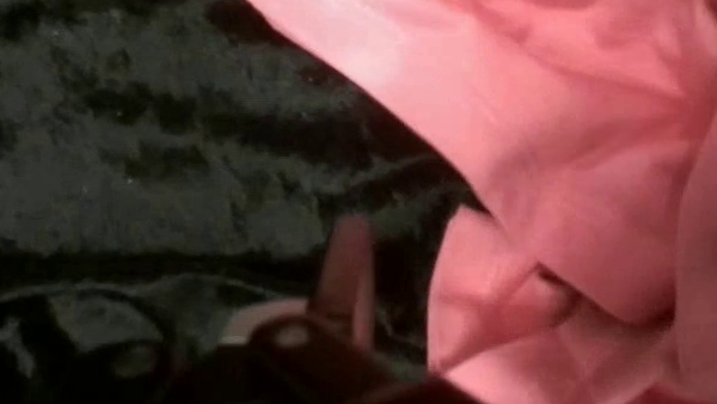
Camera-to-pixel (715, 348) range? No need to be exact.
about 0.17 metres
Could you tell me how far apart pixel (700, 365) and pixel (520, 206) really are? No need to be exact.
about 0.05 metres
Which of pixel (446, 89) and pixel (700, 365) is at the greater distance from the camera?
pixel (446, 89)
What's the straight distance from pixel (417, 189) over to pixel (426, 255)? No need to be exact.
about 0.02 metres
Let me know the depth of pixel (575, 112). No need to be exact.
about 0.19 metres
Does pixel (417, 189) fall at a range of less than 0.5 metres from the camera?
yes
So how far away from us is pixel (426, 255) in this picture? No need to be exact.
about 0.24 metres
